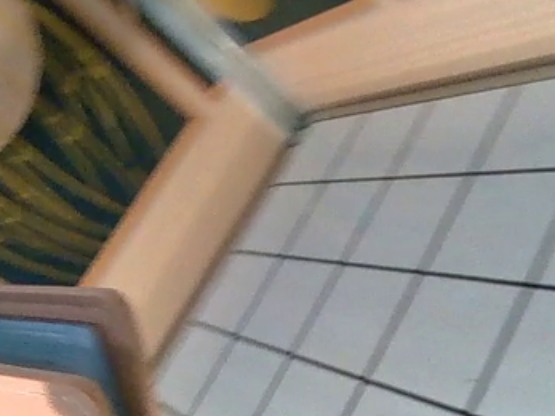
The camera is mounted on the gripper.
Of the two, the point at (x=299, y=4) and the point at (x=141, y=399), which one is farther back?
point at (x=299, y=4)
Measure the straight-line distance from the point at (x=445, y=298) to the point at (x=143, y=309). Answer in centimeters. A rough figure will do. Digits only.
44
Now find how far the point at (x=141, y=399) is from the point at (x=106, y=36). Answer in centimeters. A rough figure will do. Digits only.
73
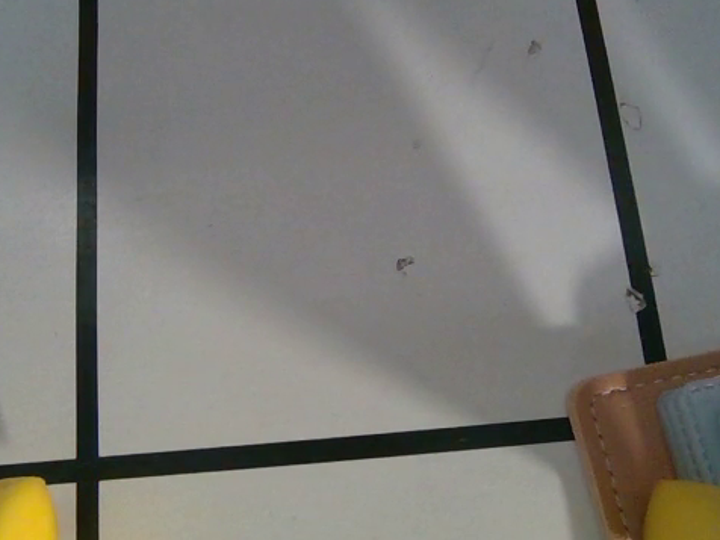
Measure the straight-line distance from the point at (x=480, y=416) to the point at (x=530, y=375). Answer in centimeters. A rough figure will do. Digits only.
1
Now find how far the point at (x=487, y=211) is from the point at (x=636, y=191). Answer in centimeters. A rough figure will do. Digits only.
3
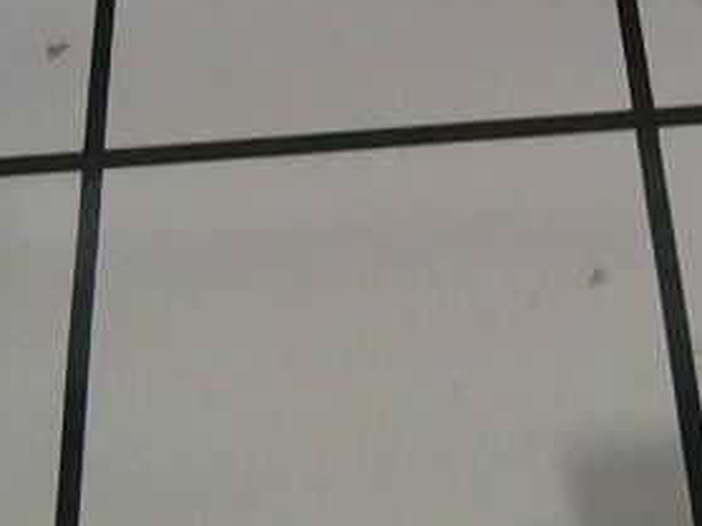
Measure the straight-line distance from the point at (x=622, y=310) to the point at (x=413, y=456). Answer in centimeters. A rough figure will do. Digits only.
4
Now find how far the point at (x=222, y=260) is from the point at (x=351, y=46). Answer in centimeters. A rough figure will do. Digits only.
5
